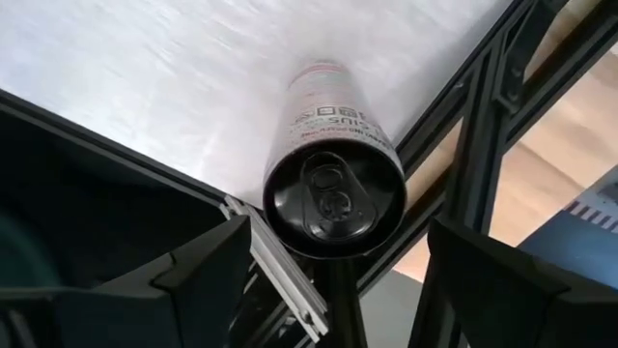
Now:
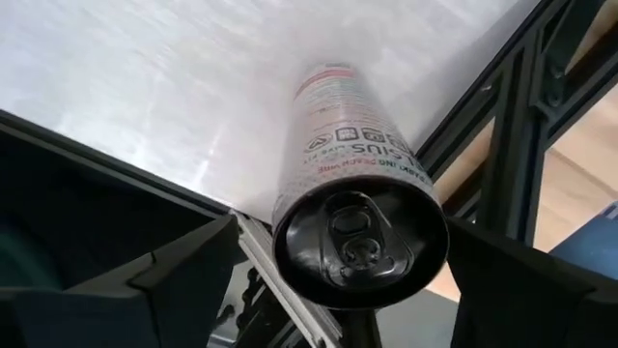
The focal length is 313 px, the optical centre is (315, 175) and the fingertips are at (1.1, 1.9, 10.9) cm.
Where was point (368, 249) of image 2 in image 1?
[341, 202]
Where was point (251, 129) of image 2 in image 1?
[248, 119]
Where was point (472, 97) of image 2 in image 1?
[448, 93]
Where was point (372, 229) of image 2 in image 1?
[343, 184]
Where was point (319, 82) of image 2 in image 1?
[308, 74]
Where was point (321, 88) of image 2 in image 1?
[309, 79]
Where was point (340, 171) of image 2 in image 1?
[317, 135]
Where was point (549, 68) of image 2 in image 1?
[511, 67]
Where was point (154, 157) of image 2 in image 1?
[156, 143]
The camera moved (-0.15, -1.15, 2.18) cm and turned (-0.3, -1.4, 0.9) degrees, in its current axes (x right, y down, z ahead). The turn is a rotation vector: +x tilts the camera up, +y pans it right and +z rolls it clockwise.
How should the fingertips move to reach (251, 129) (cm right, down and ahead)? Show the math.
Same point in image 1: (248, 119)
Lens distortion: small
Corrected for the turn = (248, 119) rotated by (0.3, 1.4, -0.9) degrees = (255, 119)
Disparity in y = 119 - 129 = -10 px
Pixels from centre = 119 - 175 = -56 px
Depth = (focal length * move down - pixels from centre * move ahead) / disparity = (313 * (-1.15) - (-56) * 2.18) / (-10) = (-359.95 - (-122.08)) / (-10) = -237.87 / (-10) = 23.8 cm
Right of the camera = (x - centre x) * depth / focal length = (251 - 315) * 23.8 / 313 = -4.9 cm
Down from the camera = (y - centre y) * depth / focal length = (129 - 175) * 23.8 / 313 = -3.5 cm
Offset = (right, down, depth) - fingertips = (-4.9, -3.5, 23.8) - (1.1, 1.9, 10.9) = (-6.0, -5.4, 12.9) cm
Would closing now pinch that exact spot? no
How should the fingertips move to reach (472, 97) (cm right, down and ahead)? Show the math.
Same point in image 1: (448, 93)
Lens distortion: small
Corrected for the turn = (448, 93) rotated by (0.3, 1.4, -0.9) degrees = (456, 88)
Disparity in x = 456 - 472 = -16 px
Pixels from centre = 456 - 315 = 141 px
Depth = (focal length * move right - pixels from centre * move ahead) / disparity = (313 * (-0.15) - 141 * 2.18) / (-16) = (-46.95 - 307.38) / (-16) = -354.33 / (-16) = 22.1 cm
Right of the camera = (x - centre x) * depth / focal length = (472 - 315) * 22.1 / 313 = 11.1 cm
Down from the camera = (y - centre y) * depth / focal length = (97 - 175) * 22.1 / 313 = -5.5 cm
Offset = (right, down, depth) - fingertips = (11.1, -5.5, 22.1) - (1.1, 1.9, 10.9) = (10.0, -7.4, 11.2) cm
Would closing now pinch that exact spot? no
